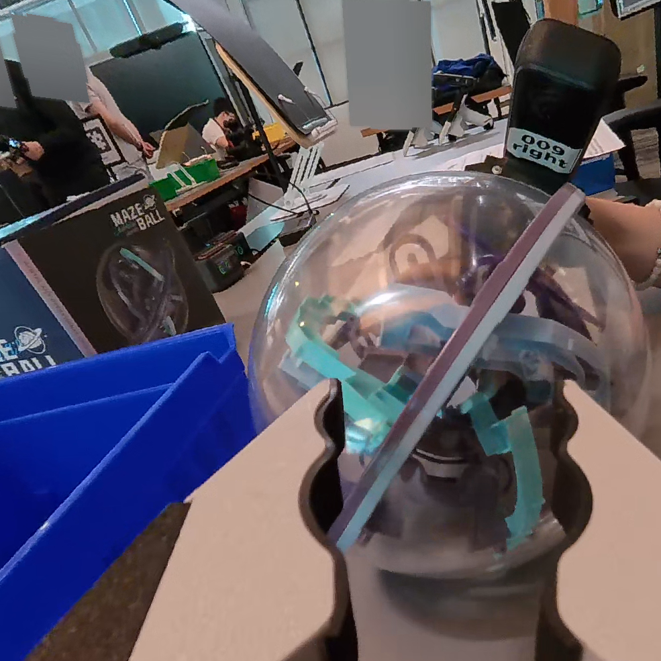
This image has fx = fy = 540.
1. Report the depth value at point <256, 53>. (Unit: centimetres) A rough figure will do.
approx. 137 centimetres
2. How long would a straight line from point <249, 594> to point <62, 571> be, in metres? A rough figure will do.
approx. 0.14 metres
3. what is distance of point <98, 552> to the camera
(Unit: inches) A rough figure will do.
approx. 8 inches
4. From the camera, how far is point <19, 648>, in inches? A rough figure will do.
approx. 7 inches
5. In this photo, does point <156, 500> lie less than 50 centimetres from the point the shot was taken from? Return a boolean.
true
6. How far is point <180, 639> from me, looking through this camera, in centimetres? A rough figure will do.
approx. 7 centimetres
